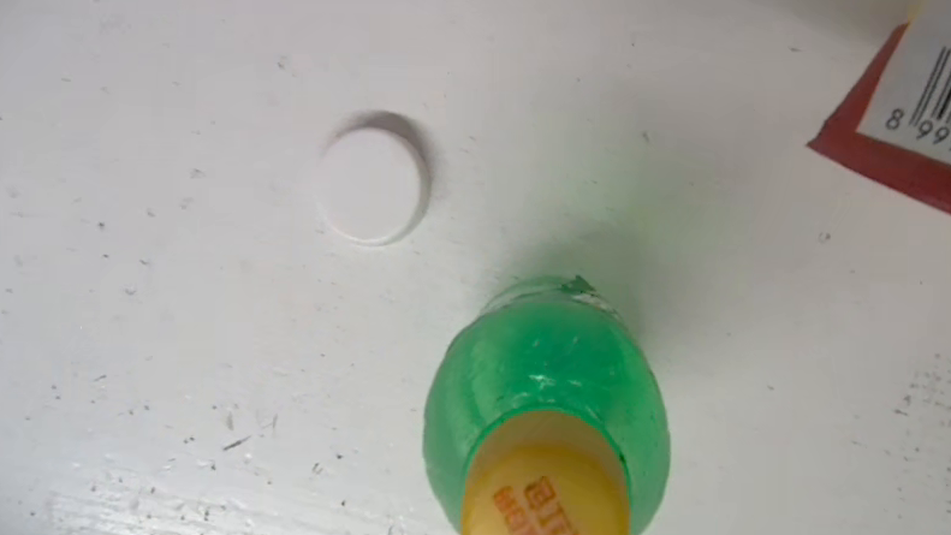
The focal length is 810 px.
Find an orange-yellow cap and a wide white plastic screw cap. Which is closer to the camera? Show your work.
Orange-yellow cap: pixel (542, 506), depth ≈ 13.7 cm
Wide white plastic screw cap: pixel (374, 171), depth ≈ 28.9 cm
Depths: 13.7 < 28.9
Closer to the camera: orange-yellow cap
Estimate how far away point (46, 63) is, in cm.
30.3
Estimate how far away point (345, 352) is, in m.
0.301
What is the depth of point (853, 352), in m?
0.292
